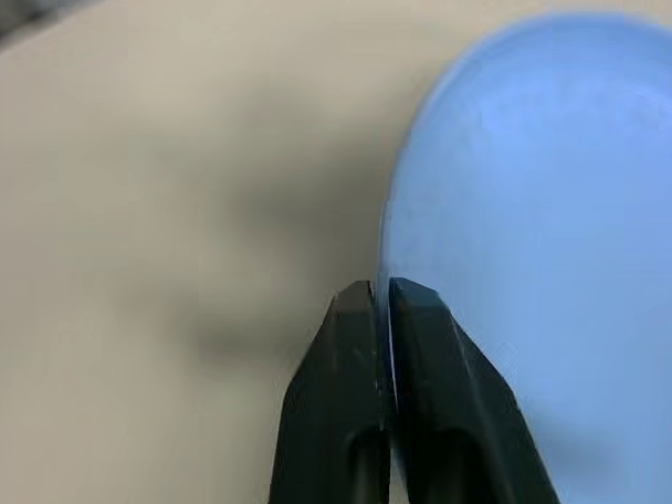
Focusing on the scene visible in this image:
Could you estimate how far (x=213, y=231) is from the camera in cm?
14.4

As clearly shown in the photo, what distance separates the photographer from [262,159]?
0.526 ft

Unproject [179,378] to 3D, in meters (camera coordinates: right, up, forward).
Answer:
(-0.043, -0.035, 0.120)

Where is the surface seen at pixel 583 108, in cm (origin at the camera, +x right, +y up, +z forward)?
(8.5, 4.9, 14.6)

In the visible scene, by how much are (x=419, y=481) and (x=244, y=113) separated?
14.7 cm

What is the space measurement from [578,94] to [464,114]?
0.050m

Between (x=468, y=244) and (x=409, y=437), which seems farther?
(x=468, y=244)

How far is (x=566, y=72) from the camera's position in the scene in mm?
143

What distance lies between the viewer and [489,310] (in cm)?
11.5

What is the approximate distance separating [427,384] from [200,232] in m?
0.101

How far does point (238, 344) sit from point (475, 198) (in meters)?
0.080

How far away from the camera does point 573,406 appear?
0.372 ft

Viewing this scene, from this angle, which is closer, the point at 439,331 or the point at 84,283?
the point at 439,331

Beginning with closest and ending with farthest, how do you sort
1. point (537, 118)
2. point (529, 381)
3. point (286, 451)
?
point (286, 451) < point (529, 381) < point (537, 118)

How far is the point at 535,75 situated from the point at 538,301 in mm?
74

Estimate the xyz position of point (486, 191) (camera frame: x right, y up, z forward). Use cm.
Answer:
(4.4, 1.8, 12.7)

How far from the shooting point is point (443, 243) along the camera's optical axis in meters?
0.117

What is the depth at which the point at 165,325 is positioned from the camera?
0.127 meters

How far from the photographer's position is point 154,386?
0.119 m

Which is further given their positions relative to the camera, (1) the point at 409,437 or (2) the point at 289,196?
(2) the point at 289,196

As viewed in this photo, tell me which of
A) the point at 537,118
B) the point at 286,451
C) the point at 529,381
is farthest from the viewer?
the point at 537,118

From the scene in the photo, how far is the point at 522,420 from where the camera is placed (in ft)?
0.207

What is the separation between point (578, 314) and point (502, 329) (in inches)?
1.03
